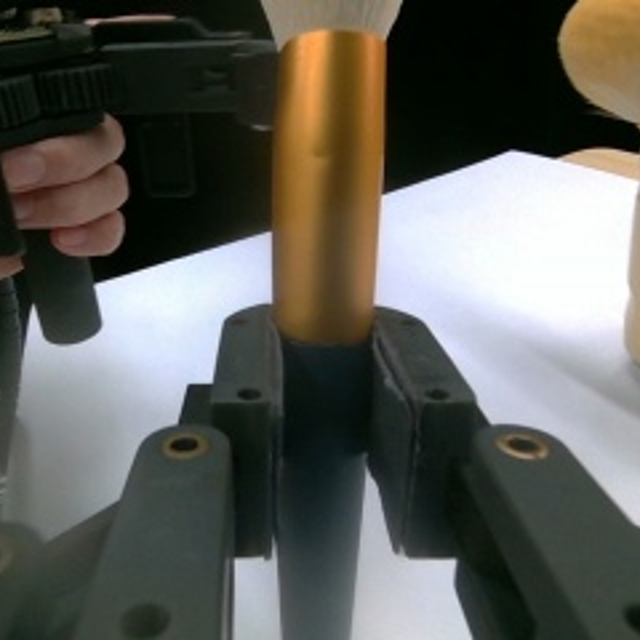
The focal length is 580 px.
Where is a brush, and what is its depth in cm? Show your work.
Location: (321, 153)
Edge pixels: (273, 172), (382, 172)
Size in the image = 382 - 273 = 109 px
True size ≈ 1.5 cm
Depth = focal length * true size / size in the image = 580 * 1.5 / 109 = 8.0 cm
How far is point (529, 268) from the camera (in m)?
0.386
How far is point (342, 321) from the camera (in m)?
0.081
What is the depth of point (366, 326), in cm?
8.4
